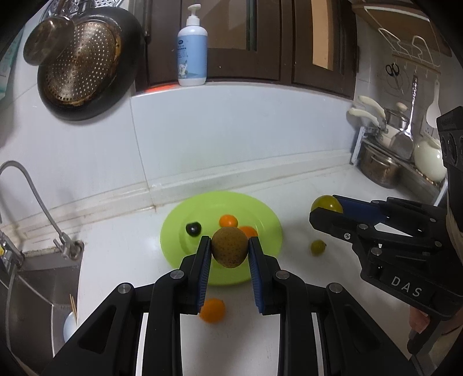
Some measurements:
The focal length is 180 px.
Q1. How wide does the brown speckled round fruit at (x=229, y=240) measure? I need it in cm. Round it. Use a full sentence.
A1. The real width of the brown speckled round fruit at (x=229, y=240) is roughly 2 centimetres.

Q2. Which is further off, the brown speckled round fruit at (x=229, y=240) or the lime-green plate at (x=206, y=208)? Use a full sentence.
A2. Checking the brown speckled round fruit at (x=229, y=240) against the lime-green plate at (x=206, y=208), the farther from the camera turns out to be the lime-green plate.

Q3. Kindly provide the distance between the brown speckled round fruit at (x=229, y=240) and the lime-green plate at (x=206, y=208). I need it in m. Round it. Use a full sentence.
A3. The Euclidean distance from the brown speckled round fruit at (x=229, y=240) to the lime-green plate at (x=206, y=208) measures 0.26 metres.

